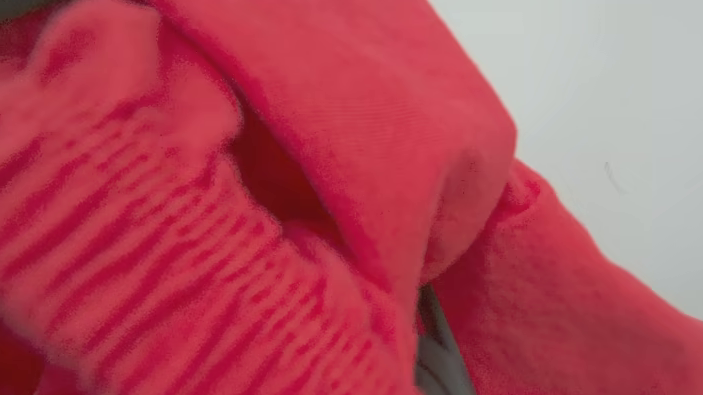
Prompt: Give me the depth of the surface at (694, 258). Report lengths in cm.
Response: 47.0 cm

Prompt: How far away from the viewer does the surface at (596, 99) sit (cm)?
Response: 49.6 cm

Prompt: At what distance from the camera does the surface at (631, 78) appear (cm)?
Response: 46.2 cm

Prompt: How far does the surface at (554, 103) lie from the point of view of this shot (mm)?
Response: 533 mm

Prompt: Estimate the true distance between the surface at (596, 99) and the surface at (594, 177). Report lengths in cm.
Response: 8.7 cm

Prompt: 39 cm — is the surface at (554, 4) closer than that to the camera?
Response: no

